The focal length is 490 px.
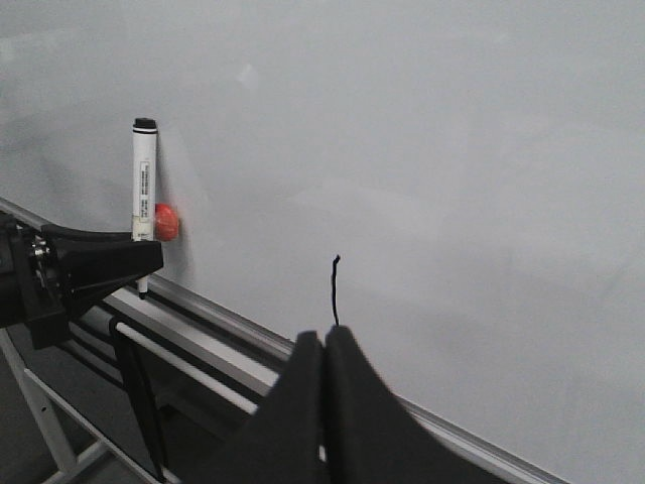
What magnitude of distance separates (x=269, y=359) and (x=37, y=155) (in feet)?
0.998

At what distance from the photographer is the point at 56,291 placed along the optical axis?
30.4 cm

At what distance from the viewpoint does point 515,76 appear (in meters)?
0.190

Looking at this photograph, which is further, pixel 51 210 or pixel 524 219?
pixel 51 210

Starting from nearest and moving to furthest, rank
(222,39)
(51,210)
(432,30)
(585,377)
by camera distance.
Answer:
(432,30) < (585,377) < (222,39) < (51,210)

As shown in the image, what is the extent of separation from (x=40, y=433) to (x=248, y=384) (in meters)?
0.930

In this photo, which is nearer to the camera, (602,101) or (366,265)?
(602,101)

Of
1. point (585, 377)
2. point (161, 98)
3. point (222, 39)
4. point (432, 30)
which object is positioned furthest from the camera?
point (161, 98)

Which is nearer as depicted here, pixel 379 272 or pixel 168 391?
pixel 379 272

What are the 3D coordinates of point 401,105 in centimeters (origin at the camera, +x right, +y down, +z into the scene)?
(3.4, -5.7, 22.3)

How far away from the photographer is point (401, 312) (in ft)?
0.911

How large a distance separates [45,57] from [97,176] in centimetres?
9.9

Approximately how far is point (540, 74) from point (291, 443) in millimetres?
167

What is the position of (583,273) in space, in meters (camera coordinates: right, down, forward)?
(0.107, 0.018, 0.208)

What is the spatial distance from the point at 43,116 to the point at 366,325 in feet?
1.128

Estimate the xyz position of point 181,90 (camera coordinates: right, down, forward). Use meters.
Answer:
(-0.090, -0.088, 0.309)

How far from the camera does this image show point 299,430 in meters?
0.073

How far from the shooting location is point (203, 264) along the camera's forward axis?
0.382 m

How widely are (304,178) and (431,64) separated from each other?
0.327ft

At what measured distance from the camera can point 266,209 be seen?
0.310 meters

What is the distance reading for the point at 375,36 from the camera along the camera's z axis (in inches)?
8.50

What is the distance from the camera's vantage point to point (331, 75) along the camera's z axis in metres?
0.238

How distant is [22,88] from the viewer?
17.29 inches
